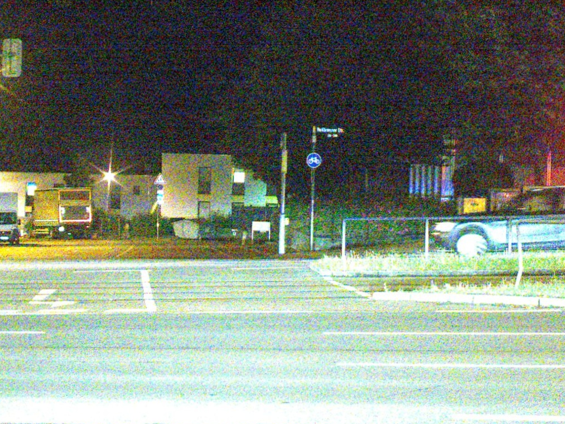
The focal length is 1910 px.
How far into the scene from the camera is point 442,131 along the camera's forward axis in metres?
58.7

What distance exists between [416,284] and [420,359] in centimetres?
1249

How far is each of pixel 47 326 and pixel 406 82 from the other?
37447mm

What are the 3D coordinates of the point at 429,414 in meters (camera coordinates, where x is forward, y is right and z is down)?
(13.72, 1.06, 1.44)

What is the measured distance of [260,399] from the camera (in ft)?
48.0

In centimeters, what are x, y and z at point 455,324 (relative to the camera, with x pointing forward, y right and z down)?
(2175, 196, 127)

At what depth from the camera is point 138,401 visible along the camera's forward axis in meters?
14.1

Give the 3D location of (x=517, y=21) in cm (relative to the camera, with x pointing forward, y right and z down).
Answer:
(5194, 637, -513)

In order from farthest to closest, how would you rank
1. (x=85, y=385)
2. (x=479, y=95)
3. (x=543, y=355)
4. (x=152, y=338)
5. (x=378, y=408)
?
(x=479, y=95) > (x=152, y=338) > (x=543, y=355) > (x=85, y=385) > (x=378, y=408)

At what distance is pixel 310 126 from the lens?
58.9 m

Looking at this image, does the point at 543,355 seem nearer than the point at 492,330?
Yes

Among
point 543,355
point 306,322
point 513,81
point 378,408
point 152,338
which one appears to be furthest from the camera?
point 513,81

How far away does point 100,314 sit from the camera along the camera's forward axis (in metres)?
23.4

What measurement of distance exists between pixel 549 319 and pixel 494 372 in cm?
566

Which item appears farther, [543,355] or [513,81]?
[513,81]

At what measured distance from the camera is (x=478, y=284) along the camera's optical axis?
98.3 feet

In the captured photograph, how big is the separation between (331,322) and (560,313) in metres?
2.95

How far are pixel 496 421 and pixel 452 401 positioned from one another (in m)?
1.07

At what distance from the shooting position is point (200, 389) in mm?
15069

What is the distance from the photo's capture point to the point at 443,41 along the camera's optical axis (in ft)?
173

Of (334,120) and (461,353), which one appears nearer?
(461,353)

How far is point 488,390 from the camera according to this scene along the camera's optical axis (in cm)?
1536

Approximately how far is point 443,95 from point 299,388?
3892cm
